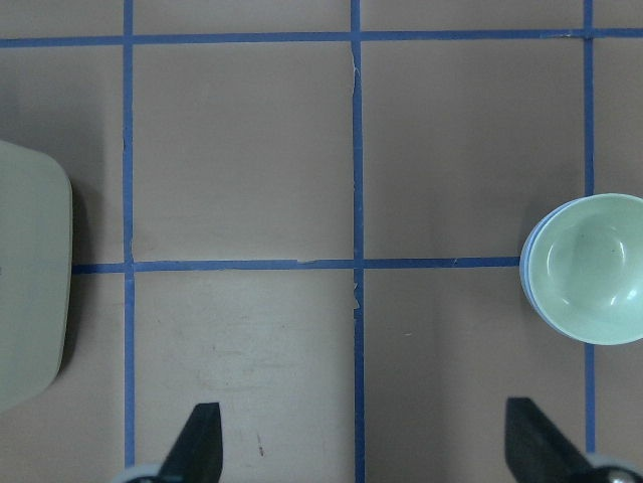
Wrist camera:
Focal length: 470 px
Compared with the spot at pixel (x=615, y=41), is the spot at pixel (x=604, y=196) farther from the camera? Yes or no? No.
The spot at pixel (x=499, y=27) is how far from the camera? I need it in cm. Roughly is fine. Say it as you would aloud. Forty-nine centimetres.
Estimate the distance between the camera and the spot at pixel (x=624, y=92). I need it in cm. Roughly is fine. Say it as you would aloud. Forty-nine centimetres.
What's the 3D distance the spot at pixel (x=615, y=41) to the spot at pixel (x=34, y=431)? I need it in cm. Roughly is fine. Say it as you would aloud. Seventy-four centimetres.
From where this photo was taken, how far away is the spot at pixel (x=520, y=65)? I need it in cm. Roughly is fine. Say it as you would aloud. Forty-nine centimetres.
Between the spot at pixel (x=624, y=92) and the spot at pixel (x=499, y=27), how far is it? I need it in cm. Roughly is fine. Say it as you would aloud. Fifteen centimetres.
Depth of the spot at pixel (x=34, y=431) from the viewer? I need it in cm. Roughly is fine. Say it as you would aloud. Forty-nine centimetres.
